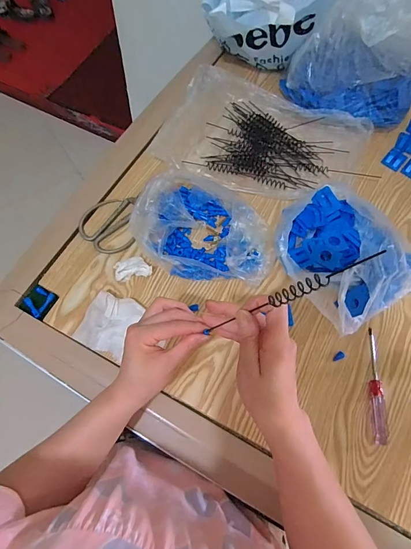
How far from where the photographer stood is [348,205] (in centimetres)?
54.6

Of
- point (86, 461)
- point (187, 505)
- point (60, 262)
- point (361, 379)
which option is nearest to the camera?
point (86, 461)

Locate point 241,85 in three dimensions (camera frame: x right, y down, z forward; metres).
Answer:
(0.072, -0.374, 0.669)

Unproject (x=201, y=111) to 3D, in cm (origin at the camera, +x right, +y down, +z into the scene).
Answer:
(-0.7, -31.9, 66.2)

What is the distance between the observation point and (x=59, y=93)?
6.414 feet

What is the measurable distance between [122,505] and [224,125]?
24.32 inches

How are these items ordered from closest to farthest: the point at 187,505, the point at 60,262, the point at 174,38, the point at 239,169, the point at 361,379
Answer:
the point at 187,505
the point at 361,379
the point at 60,262
the point at 239,169
the point at 174,38

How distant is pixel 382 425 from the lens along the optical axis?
445mm

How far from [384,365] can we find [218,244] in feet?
0.99

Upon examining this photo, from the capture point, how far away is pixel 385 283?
19.03 inches

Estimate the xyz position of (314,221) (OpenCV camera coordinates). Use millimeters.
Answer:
(173, -84, 537)

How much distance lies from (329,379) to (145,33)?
1253 millimetres

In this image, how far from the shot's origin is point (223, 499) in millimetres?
437

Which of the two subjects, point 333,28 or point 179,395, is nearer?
point 179,395

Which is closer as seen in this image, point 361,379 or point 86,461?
point 86,461

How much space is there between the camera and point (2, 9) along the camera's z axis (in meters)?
2.13

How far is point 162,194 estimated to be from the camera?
50.3cm

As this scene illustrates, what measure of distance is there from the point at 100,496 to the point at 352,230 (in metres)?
0.49

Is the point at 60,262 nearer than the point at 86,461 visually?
No

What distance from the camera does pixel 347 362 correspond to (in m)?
0.48

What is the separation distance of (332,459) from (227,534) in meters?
0.16

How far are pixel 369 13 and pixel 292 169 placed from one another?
9.25 inches

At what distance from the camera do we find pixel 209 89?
668mm
